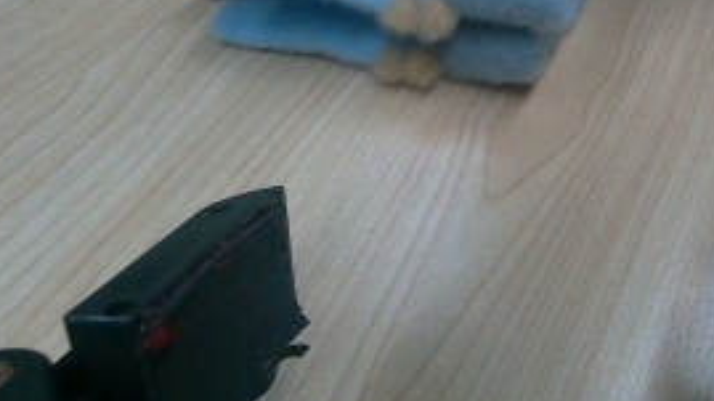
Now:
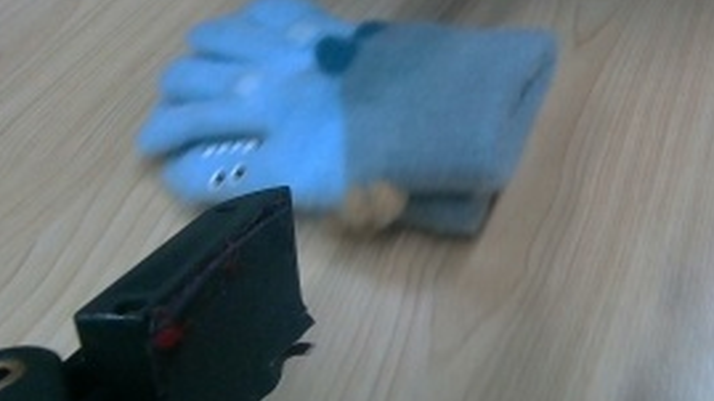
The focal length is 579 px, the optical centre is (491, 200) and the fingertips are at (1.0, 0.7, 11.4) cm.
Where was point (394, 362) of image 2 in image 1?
[446, 198]
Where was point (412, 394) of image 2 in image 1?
[465, 222]
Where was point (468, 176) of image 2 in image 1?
[532, 10]
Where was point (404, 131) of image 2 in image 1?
out of view
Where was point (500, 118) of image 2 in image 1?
out of view
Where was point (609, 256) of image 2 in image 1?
[668, 119]
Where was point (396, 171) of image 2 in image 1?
out of view
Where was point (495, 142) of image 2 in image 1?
out of view
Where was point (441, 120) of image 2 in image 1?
out of view
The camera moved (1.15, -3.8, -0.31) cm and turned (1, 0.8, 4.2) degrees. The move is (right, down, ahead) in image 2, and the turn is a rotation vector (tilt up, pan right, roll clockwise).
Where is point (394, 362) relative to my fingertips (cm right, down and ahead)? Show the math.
In image 1: (446, 198)
Lens distortion: small
Corrected for the turn = (446, 198) rotated by (-1, -0.8, -4.2) degrees = (438, 212)
Shift in y = 212 - 362 = -150 px
Pixels from centre = 212 - 200 = 12 px
Depth = (focal length × move down - pixels from centre × move ahead) / shift = (579 × (-3.8) - 12 × (-0.31)) / (-150) = (-2200.2 - (-3.72)) / (-150) = -2196.48 / (-150) = 14.6 cm
Right of the camera = (x - centre x) × depth / focal length = (394 - 491) × 14.6 / 579 = -2.4 cm
Down from the camera = (y - centre y) × depth / focal length = (362 - 200) × 14.6 / 579 = 4.1 cm
Offset = (right, down, depth) - fingertips = (-2.4, 4.1, 14.6) - (1.0, 0.7, 11.4) = (-3.4, 3.4, 3.2) cm
Would the fingertips close on that exact spot? no
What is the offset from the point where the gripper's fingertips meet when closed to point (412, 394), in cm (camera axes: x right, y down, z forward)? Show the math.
In image 1: (465, 222)
Lens distortion: small
Corrected for the turn = (465, 222) rotated by (-1, -0.8, -4.2) degrees = (459, 234)
Shift in y = 234 - 394 = -160 px
Pixels from centre = 234 - 200 = 34 px
Depth = (focal length × move down - pixels from centre × move ahead) / shift = (579 × (-3.8) - 34 × (-0.31)) / (-160) = (-2200.2 - (-10.54)) / (-160) = -2189.66 / (-160) = 13.7 cm
Right of the camera = (x - centre x) × depth / focal length = (412 - 491) × 13.7 / 579 = -1.9 cm
Down from the camera = (y - centre y) × depth / focal length = (394 - 200) × 13.7 / 579 = 4.6 cm
Offset = (right, down, depth) - fingertips = (-1.9, 4.6, 13.7) - (1.0, 0.7, 11.4) = (-2.9, 3.9, 2.3) cm
Would the fingertips close on that exact spot? no
